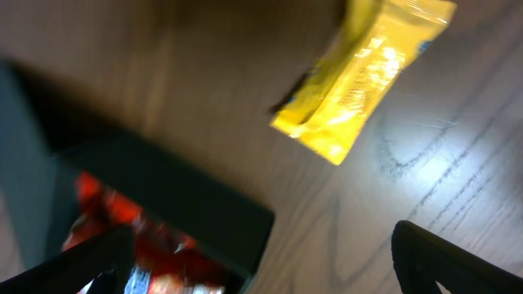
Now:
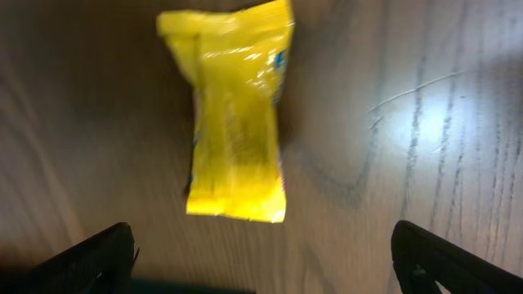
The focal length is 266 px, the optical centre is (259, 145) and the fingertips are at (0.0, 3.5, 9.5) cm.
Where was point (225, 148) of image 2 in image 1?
[339, 89]
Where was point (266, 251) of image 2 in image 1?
[306, 183]
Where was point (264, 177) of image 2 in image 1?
[350, 125]
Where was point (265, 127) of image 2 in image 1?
[381, 88]
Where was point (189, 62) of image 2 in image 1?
[362, 14]
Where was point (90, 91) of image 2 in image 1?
out of view
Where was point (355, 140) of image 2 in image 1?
[425, 131]
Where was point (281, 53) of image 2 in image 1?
[427, 42]
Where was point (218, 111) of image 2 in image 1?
[359, 59]
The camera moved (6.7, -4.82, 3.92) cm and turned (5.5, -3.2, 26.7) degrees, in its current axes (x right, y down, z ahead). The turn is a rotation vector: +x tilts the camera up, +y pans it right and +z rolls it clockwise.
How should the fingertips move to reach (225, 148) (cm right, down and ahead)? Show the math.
Same point in image 1: (339, 89)
Lens distortion: small
Without the rotation = (339, 89) rotated by (-5.5, 3.2, -26.7) degrees = (325, 81)
Parallax in x = 325 − 225 = 100 px
Pixels from centre = 325 − 259 = 66 px
Depth = (focal length × move right − pixels from centre × move ahead) / parallax = (266 × 6.7 − 66 × 3.92) / 100 = (1782.2 − 258.72) / 100 = 1523.48 / 100 = 15.2 cm
Right of the camera = (x − centre x) × depth / focal length = (225 − 259) × 15.2 / 266 = -1.9 cm
Down from the camera = (y − centre y) × depth / focal length = (148 − 145) × 15.2 / 266 = 0.2 cm
From the fingertips = (right, down, depth) − fingertips = (-1.9, 0.2, 15.2) − (0.0, 3.5, 9.5) = (-1.9, -3.3, 5.7) cm
Between the fingers? no
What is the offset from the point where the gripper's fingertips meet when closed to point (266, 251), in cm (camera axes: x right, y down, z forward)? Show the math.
Same point in image 1: (306, 183)
Lens distortion: small
Without the rotation = (306, 183) rotated by (-5.5, 3.2, -26.7) degrees = (340, 180)
Parallax in x = 340 − 266 = 74 px
Pixels from centre = 340 − 259 = 81 px
Depth = (focal length × move right − pixels from centre × move ahead) / parallax = (266 × 6.7 − 81 × 3.92) / 74 = (1782.2 − 317.52) / 74 = 1464.68 / 74 = 19.8 cm
Right of the camera = (x − centre x) × depth / focal length = (266 − 259) × 19.8 / 266 = 0.5 cm
Down from the camera = (y − centre y) × depth / focal length = (251 − 145) × 19.8 / 266 = 7.9 cm
From the fingertips = (right, down, depth) − fingertips = (0.5, 7.9, 19.8) − (0.0, 3.5, 9.5) = (0.5, 4.4, 10.3) cm
Between the fingers? no
